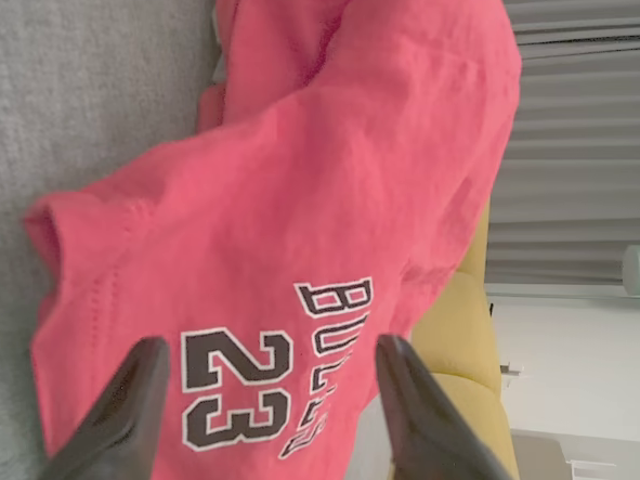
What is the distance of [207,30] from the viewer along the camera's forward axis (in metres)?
0.225

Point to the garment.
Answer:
(312, 221)

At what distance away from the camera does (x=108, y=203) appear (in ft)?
0.423

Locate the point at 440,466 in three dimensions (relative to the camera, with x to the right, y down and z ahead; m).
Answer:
(0.018, 0.033, 0.076)

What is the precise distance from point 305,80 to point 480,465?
152mm

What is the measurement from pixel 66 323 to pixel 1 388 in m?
0.024

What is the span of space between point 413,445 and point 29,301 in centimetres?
10.5

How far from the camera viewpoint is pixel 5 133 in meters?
0.128

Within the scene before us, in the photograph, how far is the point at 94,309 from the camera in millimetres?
129

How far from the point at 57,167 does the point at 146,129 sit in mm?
46

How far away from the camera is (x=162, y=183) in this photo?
14.0cm

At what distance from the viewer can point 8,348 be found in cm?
12.4

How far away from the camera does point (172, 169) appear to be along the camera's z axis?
0.142 meters

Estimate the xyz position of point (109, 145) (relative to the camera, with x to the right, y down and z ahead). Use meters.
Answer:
(-0.066, -0.029, 0.165)

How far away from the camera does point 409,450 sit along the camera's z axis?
83mm
